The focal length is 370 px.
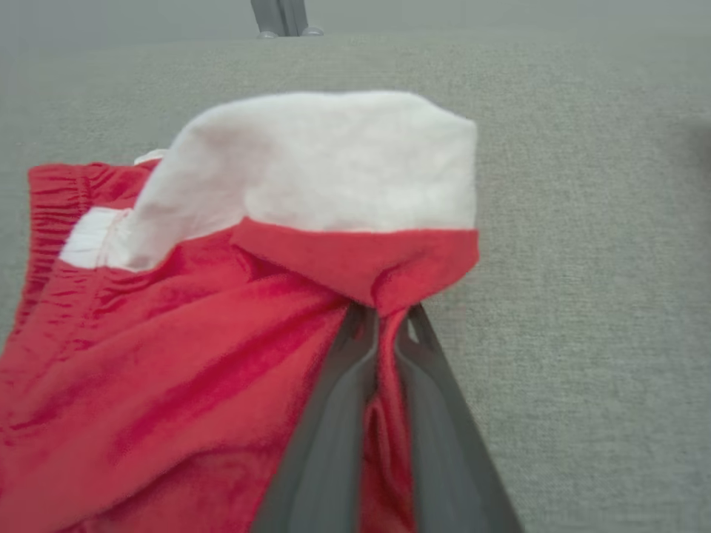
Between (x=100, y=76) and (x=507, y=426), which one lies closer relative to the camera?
(x=507, y=426)

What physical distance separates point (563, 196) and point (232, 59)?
0.24m

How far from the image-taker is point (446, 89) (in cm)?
22.0

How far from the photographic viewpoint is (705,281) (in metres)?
0.14

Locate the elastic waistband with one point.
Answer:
(49, 207)

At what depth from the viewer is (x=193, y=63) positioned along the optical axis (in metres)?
0.27

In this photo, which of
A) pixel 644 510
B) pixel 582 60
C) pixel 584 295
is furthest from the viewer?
pixel 582 60

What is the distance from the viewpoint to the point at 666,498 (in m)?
0.11

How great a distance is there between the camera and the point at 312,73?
0.24 meters

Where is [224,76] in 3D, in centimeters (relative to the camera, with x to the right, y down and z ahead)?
(-8.8, -12.9, 25.1)

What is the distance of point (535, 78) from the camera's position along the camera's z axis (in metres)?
0.22

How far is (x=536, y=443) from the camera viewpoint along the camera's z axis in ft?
0.40

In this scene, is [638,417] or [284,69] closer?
[638,417]

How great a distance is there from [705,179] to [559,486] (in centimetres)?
16.6

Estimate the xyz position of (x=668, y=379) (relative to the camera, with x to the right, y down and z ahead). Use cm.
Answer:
(11.4, 4.1, 12.7)

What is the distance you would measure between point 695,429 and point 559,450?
0.160ft

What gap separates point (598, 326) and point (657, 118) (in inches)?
5.62

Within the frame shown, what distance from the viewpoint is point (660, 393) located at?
125mm
